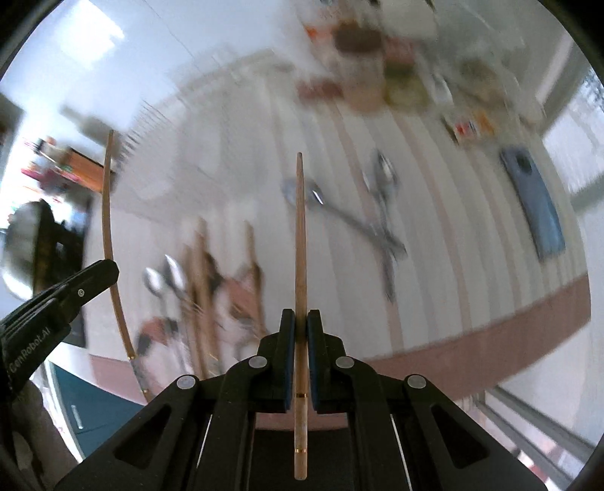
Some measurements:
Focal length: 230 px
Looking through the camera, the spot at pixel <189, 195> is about twelve inches away.
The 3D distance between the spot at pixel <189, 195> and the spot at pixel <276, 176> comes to five inches.
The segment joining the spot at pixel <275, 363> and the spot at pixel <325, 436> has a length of eight inches.
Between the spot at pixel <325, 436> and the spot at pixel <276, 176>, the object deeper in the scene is the spot at pixel <276, 176>.
